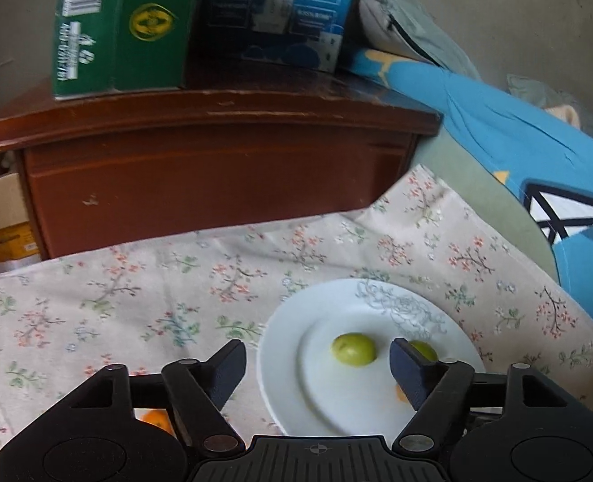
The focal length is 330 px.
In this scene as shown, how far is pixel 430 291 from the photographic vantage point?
1.136ft

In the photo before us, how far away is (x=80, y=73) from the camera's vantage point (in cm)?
19.9

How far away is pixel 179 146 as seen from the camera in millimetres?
284

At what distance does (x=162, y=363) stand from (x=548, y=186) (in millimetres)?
388

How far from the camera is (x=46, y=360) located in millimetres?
209

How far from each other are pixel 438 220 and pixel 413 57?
259mm

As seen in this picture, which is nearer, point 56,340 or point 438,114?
point 56,340

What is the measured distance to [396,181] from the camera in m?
0.43

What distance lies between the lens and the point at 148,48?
0.21 meters

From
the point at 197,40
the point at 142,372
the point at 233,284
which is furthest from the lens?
the point at 197,40

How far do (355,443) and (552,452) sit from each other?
0.140 feet

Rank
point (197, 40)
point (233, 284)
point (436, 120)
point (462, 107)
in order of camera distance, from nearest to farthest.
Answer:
point (233, 284)
point (462, 107)
point (436, 120)
point (197, 40)

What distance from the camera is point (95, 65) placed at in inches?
7.88

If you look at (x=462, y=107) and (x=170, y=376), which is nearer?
(x=170, y=376)

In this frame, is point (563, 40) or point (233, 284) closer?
point (233, 284)

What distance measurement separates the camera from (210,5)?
421mm

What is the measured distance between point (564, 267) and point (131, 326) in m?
0.41

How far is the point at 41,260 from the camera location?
0.938ft

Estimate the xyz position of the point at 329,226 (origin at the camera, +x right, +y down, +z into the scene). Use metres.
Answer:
(0.040, -0.018, 0.406)

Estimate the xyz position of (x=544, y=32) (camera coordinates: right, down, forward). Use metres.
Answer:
(0.852, -0.774, 0.767)

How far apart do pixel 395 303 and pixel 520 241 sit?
15.3 cm

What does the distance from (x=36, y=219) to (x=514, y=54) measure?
4.131ft

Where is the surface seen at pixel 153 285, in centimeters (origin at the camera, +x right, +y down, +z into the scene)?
(-13.6, 4.0, 29.5)
